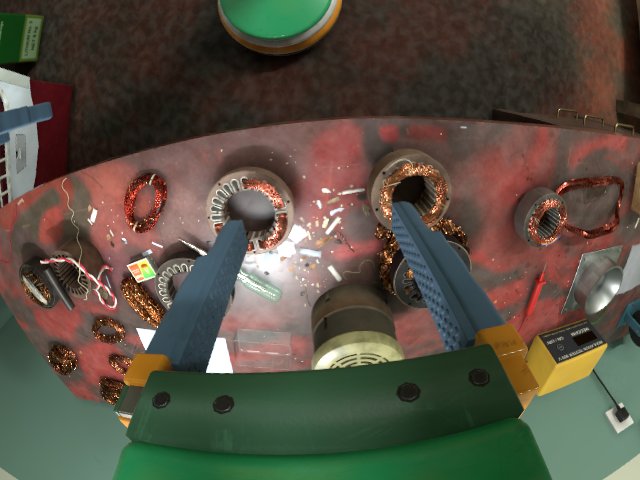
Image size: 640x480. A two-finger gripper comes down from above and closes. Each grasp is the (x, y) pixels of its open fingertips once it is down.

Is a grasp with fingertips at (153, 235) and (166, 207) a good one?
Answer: No

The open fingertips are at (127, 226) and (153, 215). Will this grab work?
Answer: No

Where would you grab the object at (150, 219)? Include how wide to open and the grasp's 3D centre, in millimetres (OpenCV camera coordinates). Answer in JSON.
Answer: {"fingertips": [[124, 185], [165, 219]], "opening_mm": 90, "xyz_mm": [-279, -60, 435]}

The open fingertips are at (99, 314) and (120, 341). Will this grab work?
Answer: Yes

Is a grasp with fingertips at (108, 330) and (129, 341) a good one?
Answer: Yes

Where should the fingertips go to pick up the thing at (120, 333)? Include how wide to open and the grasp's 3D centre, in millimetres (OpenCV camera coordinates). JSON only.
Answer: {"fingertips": [[92, 316], [117, 343]], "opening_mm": 90, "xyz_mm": [-498, 209, 574]}

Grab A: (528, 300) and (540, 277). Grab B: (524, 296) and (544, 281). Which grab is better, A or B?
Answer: B

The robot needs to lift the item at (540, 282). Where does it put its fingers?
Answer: [[524, 292], [544, 286]]

